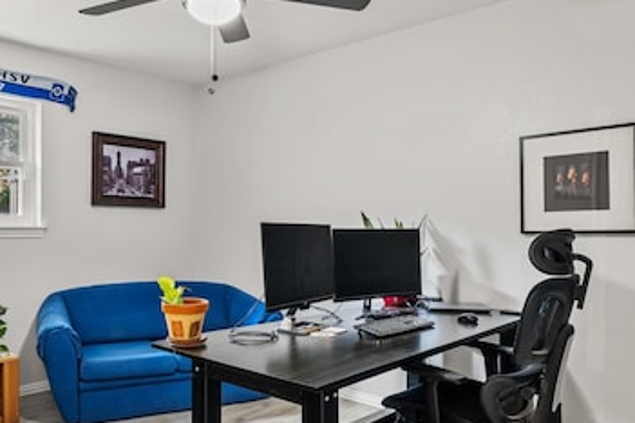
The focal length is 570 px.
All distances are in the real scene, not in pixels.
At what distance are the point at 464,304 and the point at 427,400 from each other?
1318mm

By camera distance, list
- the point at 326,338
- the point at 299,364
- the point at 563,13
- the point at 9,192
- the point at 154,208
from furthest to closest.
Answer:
1. the point at 154,208
2. the point at 9,192
3. the point at 563,13
4. the point at 326,338
5. the point at 299,364

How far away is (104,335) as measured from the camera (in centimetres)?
419

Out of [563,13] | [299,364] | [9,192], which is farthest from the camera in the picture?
[9,192]

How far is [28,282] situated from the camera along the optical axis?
408 centimetres

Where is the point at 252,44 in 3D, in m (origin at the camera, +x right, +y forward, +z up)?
(-0.50, 4.26, 1.27)

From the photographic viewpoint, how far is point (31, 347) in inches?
163

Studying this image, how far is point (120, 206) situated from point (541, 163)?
127 inches

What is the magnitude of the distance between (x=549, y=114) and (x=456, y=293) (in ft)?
3.98

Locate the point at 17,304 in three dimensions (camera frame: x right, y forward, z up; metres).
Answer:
(-2.25, 4.02, -0.70)

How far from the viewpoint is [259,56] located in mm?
4576

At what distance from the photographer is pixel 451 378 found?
2606 mm

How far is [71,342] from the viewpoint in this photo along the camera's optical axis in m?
3.50

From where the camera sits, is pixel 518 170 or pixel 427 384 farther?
pixel 518 170

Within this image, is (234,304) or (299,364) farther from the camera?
(234,304)

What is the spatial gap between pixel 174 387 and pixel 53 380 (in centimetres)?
80

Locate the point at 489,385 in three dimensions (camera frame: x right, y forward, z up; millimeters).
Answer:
(629, 2235, -653)

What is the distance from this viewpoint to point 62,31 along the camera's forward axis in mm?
3766

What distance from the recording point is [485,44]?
12.2 feet

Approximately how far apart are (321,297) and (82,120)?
280 centimetres

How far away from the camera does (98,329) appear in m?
4.17

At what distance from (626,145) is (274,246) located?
200 centimetres

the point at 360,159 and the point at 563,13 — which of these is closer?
the point at 563,13
